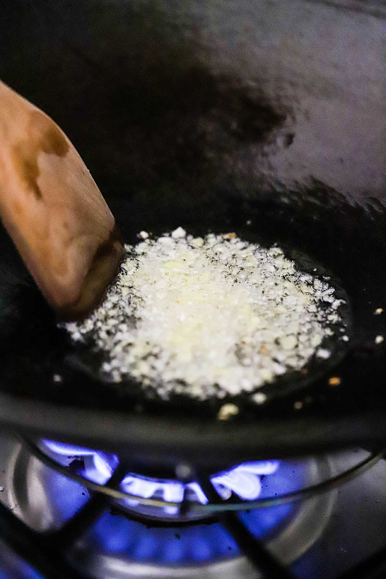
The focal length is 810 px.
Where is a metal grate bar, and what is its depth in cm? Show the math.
Pixel: (84, 516)
Opposite edges: (54, 546), (126, 471)
Apparent size = sqrt((126 - 54)^2 + (546 - 471)^2) = 104 px
Physical size ≈ 4.1 cm
Distance = focal length * physical size / apparent size = 810 * 4.1 / 104 = 31.9 cm
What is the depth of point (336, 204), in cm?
40.9
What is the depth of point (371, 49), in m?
0.394
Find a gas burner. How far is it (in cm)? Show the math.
Pixel: (162, 487)
Opposite edges: (40, 447), (268, 487)
Apparent size = sqrt((268 - 40)^2 + (487 - 447)^2) = 231 px
Physical size ≈ 9.6 cm
Distance = focal length * physical size / apparent size = 810 * 9.6 / 231 = 33.7 cm
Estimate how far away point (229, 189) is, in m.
0.427
